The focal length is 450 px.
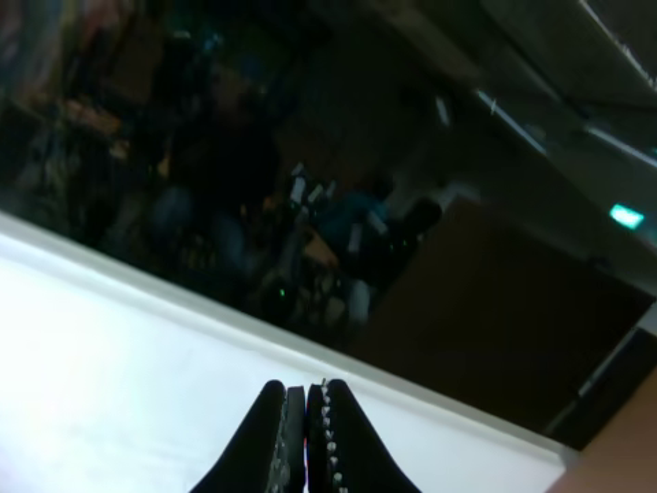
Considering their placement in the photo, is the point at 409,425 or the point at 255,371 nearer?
the point at 255,371

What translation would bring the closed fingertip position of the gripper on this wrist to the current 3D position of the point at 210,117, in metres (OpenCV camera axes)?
(-0.159, -0.213, 0.514)

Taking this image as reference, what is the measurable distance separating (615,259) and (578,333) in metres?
0.174

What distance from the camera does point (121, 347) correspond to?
1.867 feet

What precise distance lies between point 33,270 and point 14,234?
46 millimetres

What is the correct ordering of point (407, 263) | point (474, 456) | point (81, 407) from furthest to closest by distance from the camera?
point (474, 456) > point (407, 263) > point (81, 407)

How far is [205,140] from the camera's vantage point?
2.020ft

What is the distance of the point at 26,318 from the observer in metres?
0.519

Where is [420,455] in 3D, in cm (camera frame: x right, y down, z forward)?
(17.2, 39.0, 83.6)

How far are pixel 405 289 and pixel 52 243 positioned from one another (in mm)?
558

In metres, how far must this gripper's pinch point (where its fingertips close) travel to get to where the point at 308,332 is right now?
0.665

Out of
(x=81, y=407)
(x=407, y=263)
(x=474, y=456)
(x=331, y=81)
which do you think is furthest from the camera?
(x=474, y=456)

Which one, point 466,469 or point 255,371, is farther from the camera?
point 466,469

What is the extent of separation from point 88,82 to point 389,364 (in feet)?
2.167

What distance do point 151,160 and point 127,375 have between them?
29.3 centimetres

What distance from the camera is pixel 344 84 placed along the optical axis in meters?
0.665

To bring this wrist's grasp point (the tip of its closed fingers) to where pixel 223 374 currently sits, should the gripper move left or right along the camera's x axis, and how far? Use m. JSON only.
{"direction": "left", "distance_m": 0.145}

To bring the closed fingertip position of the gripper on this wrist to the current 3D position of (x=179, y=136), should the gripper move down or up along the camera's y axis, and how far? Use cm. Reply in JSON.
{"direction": "up", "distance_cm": 18.5}

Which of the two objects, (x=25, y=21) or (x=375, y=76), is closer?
(x=25, y=21)

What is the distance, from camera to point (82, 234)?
577 mm

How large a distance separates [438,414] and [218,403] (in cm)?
40.8

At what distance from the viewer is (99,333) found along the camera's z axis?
1.817 ft

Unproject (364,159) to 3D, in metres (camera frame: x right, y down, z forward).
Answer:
(0.057, -0.138, 0.711)

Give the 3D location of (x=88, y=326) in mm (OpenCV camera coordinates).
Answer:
(-305, 101, 547)

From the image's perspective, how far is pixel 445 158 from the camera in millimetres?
761

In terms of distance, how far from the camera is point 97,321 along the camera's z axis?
21.58 inches

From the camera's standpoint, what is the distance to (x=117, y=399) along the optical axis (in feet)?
1.937
